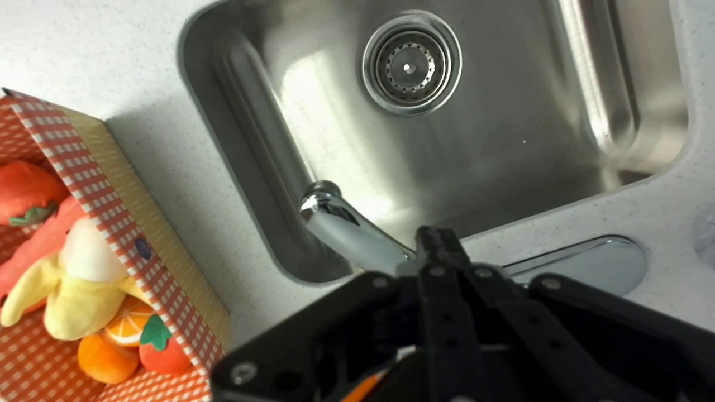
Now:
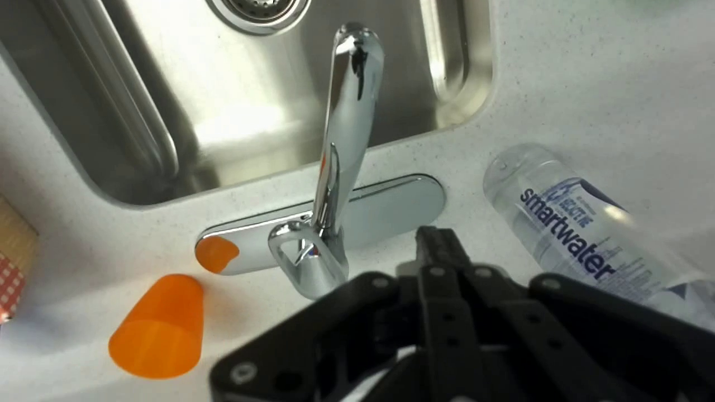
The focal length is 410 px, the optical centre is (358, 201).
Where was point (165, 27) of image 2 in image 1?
[328, 120]
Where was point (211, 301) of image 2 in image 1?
hidden
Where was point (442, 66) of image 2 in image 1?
[604, 123]
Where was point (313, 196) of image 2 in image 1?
hidden
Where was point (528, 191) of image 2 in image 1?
out of view
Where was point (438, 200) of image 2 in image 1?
[637, 264]
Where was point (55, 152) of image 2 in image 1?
[251, 235]
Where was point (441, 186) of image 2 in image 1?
[639, 247]
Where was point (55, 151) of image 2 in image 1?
[252, 234]
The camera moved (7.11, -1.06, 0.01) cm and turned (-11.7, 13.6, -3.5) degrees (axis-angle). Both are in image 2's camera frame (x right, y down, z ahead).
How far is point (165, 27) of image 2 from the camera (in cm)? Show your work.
Same point in image 1: (328, 120)
Lens distortion: small
Without the rotation = (328, 120) rotated by (11.7, -13.6, 3.5) degrees = (229, 16)
Parallax in x = 229 − 165 = 64 px
Pixels from centre = 229 − 358 = -129 px
Depth = (focal length × move right − pixels from centre × move ahead) ÷ parallax = (410 × 7.11 − (-129) × 0.01) ÷ 64 = (2915.1 − (-1.29)) ÷ 64 = 2916.39 ÷ 64 = 45.6 cm
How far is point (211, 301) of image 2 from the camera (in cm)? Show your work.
Same point in image 1: hidden, so can't triangulate
Depth ≈ 45.1 cm
